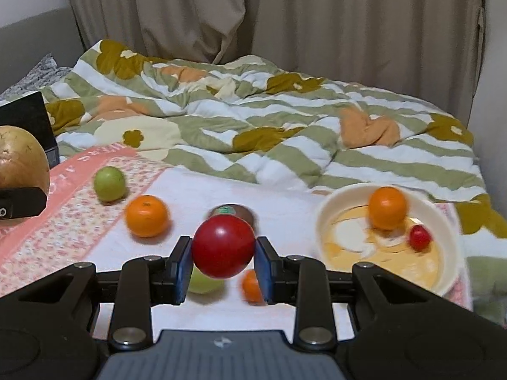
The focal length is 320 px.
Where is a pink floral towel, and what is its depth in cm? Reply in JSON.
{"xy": [47, 230], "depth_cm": 41.1}
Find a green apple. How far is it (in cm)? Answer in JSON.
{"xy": [109, 184], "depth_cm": 44.5}
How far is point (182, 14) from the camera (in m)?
1.401
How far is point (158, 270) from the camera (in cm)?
10.0
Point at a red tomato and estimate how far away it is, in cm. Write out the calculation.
Location: (223, 246)
Endpoints: (220, 278), (226, 213)
Size in the image = √((226 - 220)² + (278 - 213)²) = 65 px
Physical size ≈ 2.9 cm
Depth = focal length × physical size / size in the image = 320 × 2.9 / 65 = 14.3 cm
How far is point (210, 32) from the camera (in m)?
1.418
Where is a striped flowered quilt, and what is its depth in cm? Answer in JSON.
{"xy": [260, 120], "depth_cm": 101.8}
